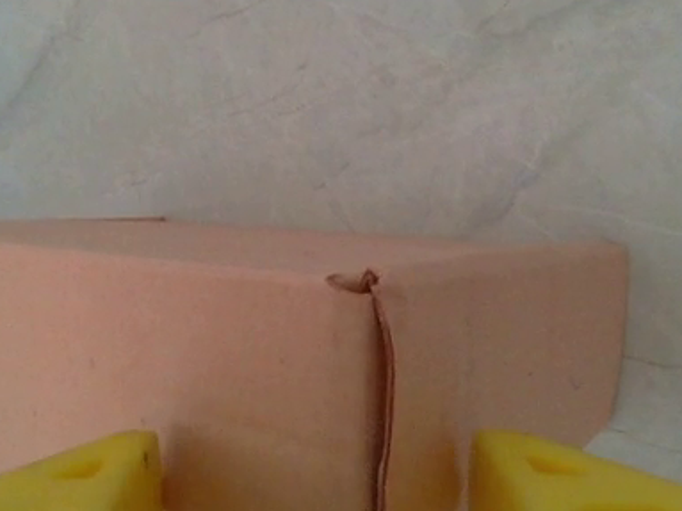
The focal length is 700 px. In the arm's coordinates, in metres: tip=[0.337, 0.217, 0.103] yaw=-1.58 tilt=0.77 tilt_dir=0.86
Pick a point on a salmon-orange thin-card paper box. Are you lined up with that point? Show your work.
Salmon-orange thin-card paper box: pixel (314, 374)
Going straight down, the gripper lands at: (314, 467)
Error right in the picture ~ 0.008 m
Error up in the picture ~ 0.016 m
Picture right, in the arm's axes = (cos(yaw), sin(yaw)) = (cos(-1.58), sin(-1.58)) = (-0.009, -1.000)
Picture up, in the arm's axes = (-sin(yaw), cos(yaw)) = (1.000, -0.009)
Move = error right * picture right + error up * picture up = 0.008 * (-0.009, -1.000) + 0.016 * (1.000, -0.009) = (0.016, -0.008) m
Target = tip + move = (0.337, 0.217) + (0.016, -0.008) = (0.353, 0.209) m
Distance to move = sqrt(0.016**2 + (-0.008)**2) = 0.018 m
Lined up (within 0.02 m)? 0.018 < 0.02, so yes
